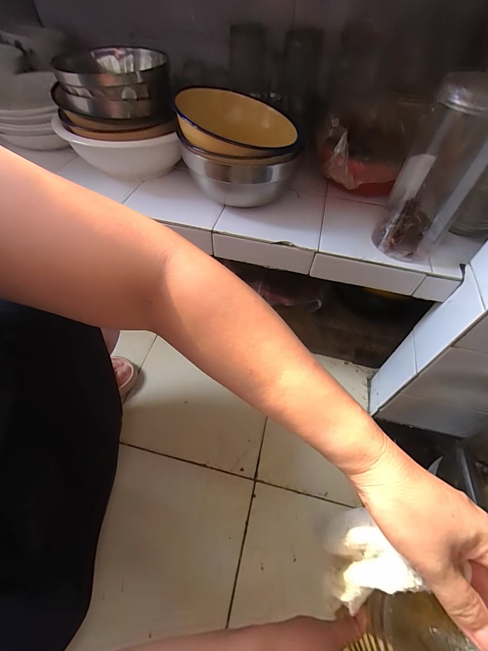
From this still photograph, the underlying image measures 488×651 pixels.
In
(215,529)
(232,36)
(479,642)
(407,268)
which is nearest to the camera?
(479,642)

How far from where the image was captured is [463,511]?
0.595 feet

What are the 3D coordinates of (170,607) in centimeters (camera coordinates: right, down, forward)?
(-10.9, 42.0, 43.4)

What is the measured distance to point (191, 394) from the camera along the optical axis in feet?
2.059

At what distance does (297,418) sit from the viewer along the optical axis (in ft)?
0.678

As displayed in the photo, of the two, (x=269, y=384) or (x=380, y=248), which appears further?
(x=380, y=248)

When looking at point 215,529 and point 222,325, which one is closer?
point 222,325

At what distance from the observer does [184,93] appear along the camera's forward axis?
40.3cm

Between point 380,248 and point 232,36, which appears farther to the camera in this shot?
point 232,36

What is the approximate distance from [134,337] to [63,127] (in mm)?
405

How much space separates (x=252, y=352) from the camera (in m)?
0.204

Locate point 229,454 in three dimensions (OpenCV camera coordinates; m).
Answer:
(-0.027, 0.248, 0.559)

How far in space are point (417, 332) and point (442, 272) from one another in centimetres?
12.2

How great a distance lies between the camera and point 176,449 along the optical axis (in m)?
0.566

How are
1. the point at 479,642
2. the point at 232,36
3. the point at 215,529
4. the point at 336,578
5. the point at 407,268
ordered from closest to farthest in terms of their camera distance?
the point at 479,642 < the point at 336,578 < the point at 407,268 < the point at 215,529 < the point at 232,36

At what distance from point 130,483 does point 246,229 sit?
1.613ft

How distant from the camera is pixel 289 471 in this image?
21.57 inches

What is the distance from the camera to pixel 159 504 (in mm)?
521

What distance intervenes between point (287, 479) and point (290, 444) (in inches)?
2.46

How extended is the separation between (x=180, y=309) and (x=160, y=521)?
47.6cm

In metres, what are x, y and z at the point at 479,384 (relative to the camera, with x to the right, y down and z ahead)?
(0.349, 0.088, 0.431)

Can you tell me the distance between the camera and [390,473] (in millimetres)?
189

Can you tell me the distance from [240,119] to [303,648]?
642mm
